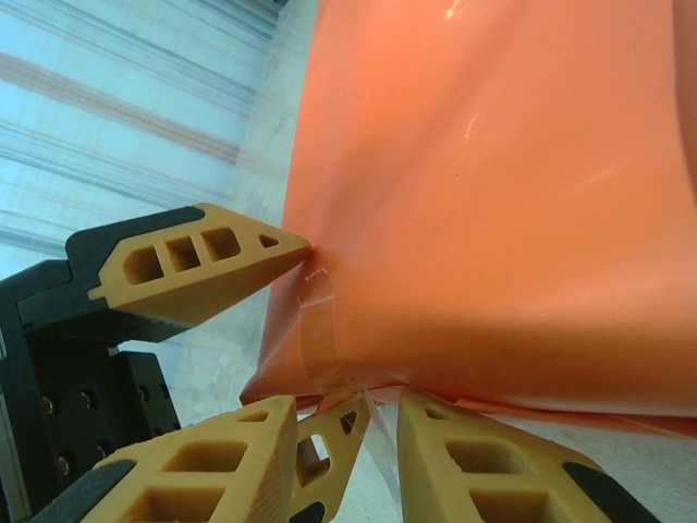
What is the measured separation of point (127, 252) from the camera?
0.124 meters

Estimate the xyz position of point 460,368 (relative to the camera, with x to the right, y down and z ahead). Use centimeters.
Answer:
(1.9, 1.9, 7.3)

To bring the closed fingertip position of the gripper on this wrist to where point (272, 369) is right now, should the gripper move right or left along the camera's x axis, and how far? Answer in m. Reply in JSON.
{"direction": "left", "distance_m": 0.022}

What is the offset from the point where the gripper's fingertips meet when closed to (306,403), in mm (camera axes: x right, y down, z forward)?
(-12, 9, 32)

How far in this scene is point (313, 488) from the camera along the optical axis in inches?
4.46

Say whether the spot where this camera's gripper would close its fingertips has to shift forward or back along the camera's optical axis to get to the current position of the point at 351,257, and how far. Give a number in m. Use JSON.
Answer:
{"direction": "forward", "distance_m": 0.018}

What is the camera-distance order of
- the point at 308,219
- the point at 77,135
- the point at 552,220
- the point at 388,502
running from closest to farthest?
the point at 552,220
the point at 308,219
the point at 388,502
the point at 77,135

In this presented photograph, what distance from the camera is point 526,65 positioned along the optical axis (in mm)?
74

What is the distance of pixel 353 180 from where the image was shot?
13.2 centimetres

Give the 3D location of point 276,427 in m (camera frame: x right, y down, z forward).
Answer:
(-0.012, 0.030, 0.075)

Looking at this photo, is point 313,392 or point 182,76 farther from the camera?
point 182,76

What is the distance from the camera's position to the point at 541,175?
0.064m

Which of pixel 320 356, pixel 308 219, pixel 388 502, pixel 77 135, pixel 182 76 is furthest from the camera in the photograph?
pixel 182 76

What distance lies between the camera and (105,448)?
0.121 metres

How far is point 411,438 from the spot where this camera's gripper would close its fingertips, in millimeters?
20

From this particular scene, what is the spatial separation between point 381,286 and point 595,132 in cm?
4.7

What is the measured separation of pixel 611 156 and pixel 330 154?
0.109 metres

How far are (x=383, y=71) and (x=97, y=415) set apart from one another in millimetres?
133

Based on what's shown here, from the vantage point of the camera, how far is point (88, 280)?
0.119 metres

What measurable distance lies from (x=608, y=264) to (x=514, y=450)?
0.114 feet

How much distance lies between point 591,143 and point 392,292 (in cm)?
4.3

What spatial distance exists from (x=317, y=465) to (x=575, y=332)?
9.1 centimetres

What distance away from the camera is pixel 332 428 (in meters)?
0.120

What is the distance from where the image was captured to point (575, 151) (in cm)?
6.0

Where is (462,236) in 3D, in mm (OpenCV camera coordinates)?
(20, -4, 75)

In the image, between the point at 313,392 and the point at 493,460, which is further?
the point at 313,392
